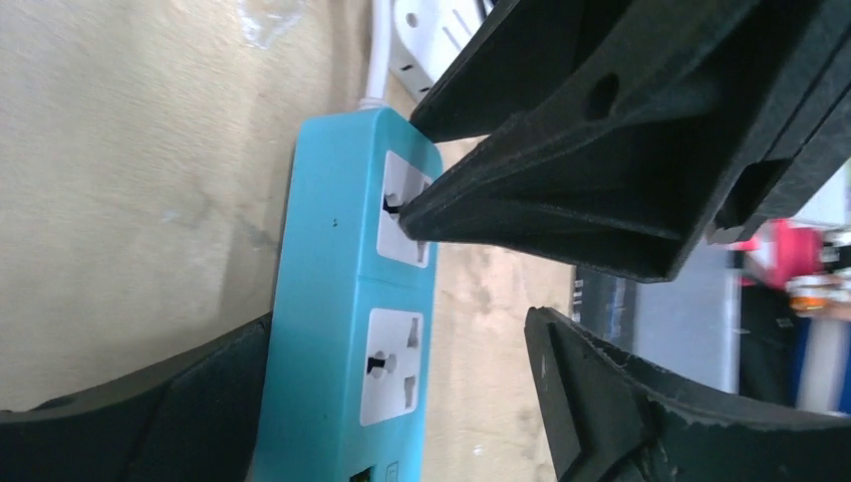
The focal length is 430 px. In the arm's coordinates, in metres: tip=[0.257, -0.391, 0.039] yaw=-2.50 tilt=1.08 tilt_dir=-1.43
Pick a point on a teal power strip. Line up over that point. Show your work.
Teal power strip: pixel (341, 434)
Going straight down, the gripper lands at: (408, 315)
Error right in the image ≈ -0.034 m
Error up in the image ≈ -0.027 m
Image right, in the arm's axes = (cos(yaw), sin(yaw)) = (cos(-2.50), sin(-2.50)) = (-0.801, -0.598)
Image up, in the arm's axes = (-sin(yaw), cos(yaw)) = (0.598, -0.801)
Move = error right × image right + error up × image up = -0.034 × (-0.801, -0.598) + (-0.027) × (0.598, -0.801) = (0.011, 0.042) m
New position = tip + move = (0.257, -0.391) + (0.011, 0.042) = (0.268, -0.349) m
Length of the move = √(0.011² + 0.042²) = 0.043 m
Already lined up (within 0.02 m)? 0.043 ≥ 0.02, so no
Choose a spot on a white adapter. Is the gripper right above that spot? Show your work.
White adapter: pixel (436, 24)
Going straight down, the gripper lands at: (408, 315)
Error right in the image ≈ 0.028 m
Error up in the image ≈ 0.120 m
Image right, in the arm's axes = (cos(yaw), sin(yaw)) = (cos(-2.50), sin(-2.50)) = (-0.801, -0.598)
Image up, in the arm's axes = (-sin(yaw), cos(yaw)) = (0.598, -0.801)
Move = error right × image right + error up × image up = 0.028 × (-0.801, -0.598) + 0.120 × (0.598, -0.801) = (0.049, -0.113) m
New position = tip + move = (0.257, -0.391) + (0.049, -0.113) = (0.306, -0.504) m
Length of the move = √(0.049² + (-0.113)²) = 0.123 m
Lined up (within 0.02 m)? 0.123 ≥ 0.02, so no
